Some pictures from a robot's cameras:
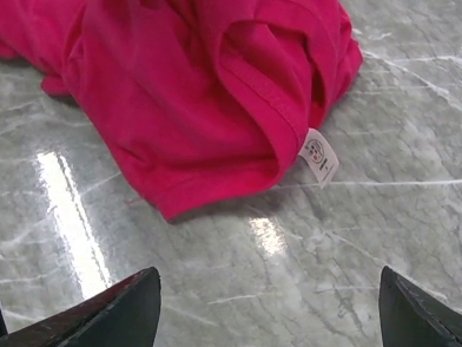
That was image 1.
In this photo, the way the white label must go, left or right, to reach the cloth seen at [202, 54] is left.
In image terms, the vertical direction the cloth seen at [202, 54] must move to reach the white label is down.
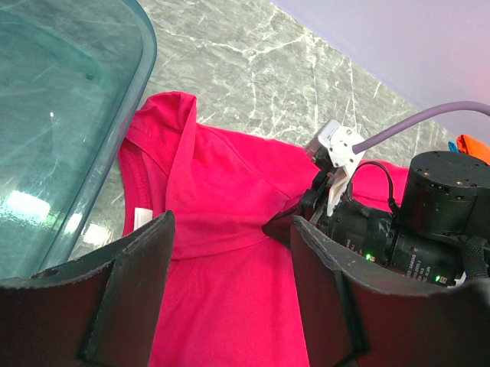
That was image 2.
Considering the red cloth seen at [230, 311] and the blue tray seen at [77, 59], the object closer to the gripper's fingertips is the red cloth.
